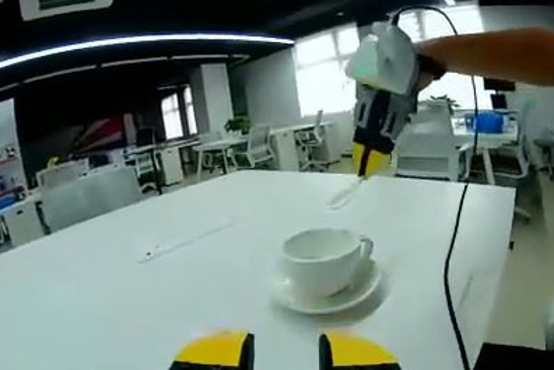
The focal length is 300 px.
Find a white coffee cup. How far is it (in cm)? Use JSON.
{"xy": [319, 261], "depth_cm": 32.2}
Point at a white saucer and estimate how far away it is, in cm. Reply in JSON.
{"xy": [304, 303], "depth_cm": 34.6}
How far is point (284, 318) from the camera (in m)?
0.341
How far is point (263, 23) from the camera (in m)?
4.252
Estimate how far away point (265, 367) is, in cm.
26.5
